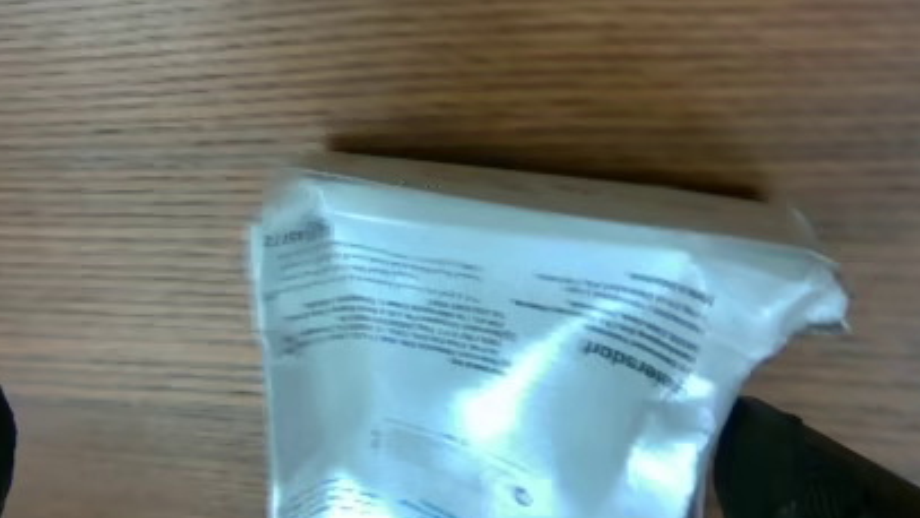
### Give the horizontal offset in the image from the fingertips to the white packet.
Right 0.9 inches.

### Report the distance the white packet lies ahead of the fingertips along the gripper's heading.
0.5 inches.

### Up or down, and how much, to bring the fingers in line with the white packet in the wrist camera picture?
Up 0.3 inches.

